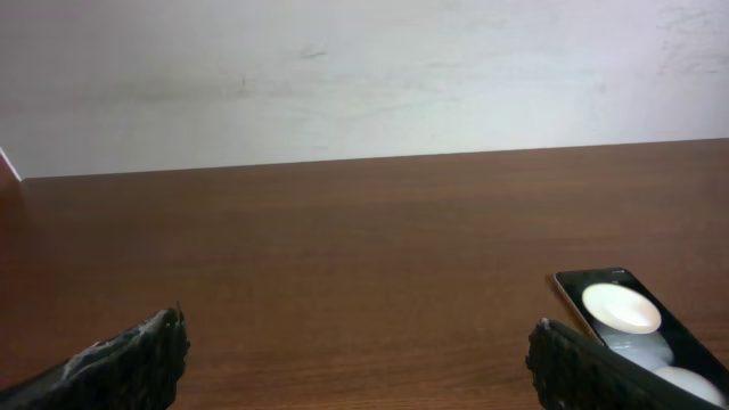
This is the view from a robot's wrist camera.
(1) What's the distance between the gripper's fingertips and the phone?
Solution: roughly 11.9 inches
